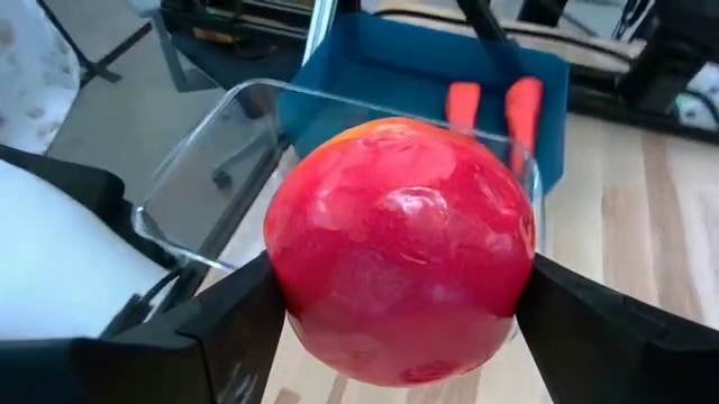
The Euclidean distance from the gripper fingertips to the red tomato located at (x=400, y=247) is 3.1 centimetres.
